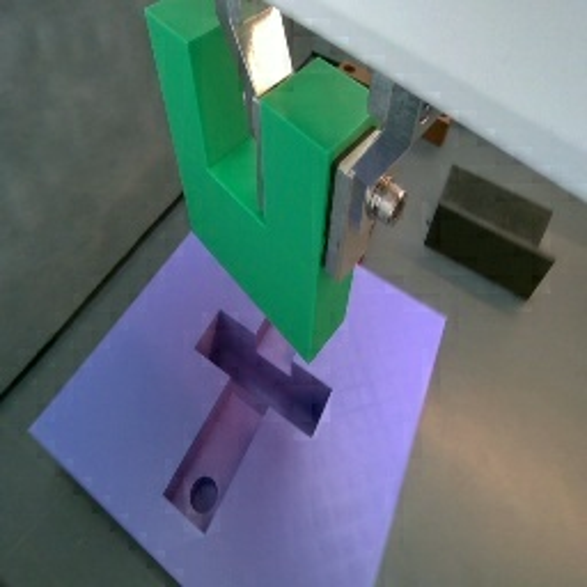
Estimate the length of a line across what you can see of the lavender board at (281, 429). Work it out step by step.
Actual span ≈ 24.2 cm
Edge pixels: (74, 374), (406, 462)
Span in pixels = √((406 − 74)² + (462 − 374)²) = 343 px
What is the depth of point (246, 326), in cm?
29.0
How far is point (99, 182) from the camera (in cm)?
36.6
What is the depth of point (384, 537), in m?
0.22
